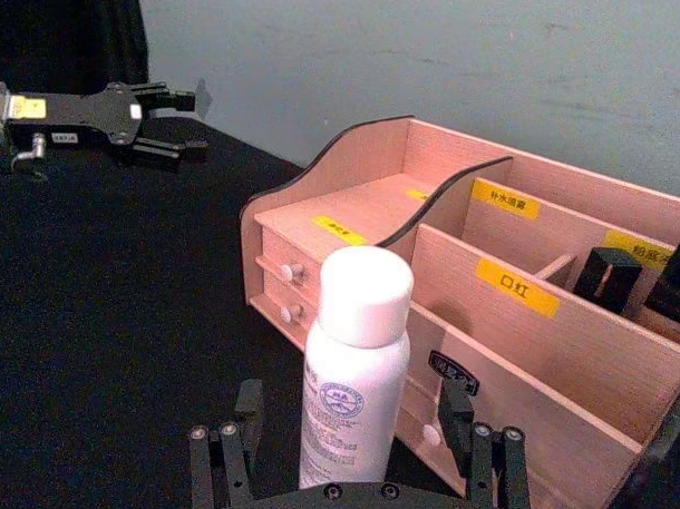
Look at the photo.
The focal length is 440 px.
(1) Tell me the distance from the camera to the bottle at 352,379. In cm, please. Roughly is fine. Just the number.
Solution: 17
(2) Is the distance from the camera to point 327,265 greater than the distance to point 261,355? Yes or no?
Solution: no
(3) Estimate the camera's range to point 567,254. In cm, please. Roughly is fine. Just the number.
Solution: 28
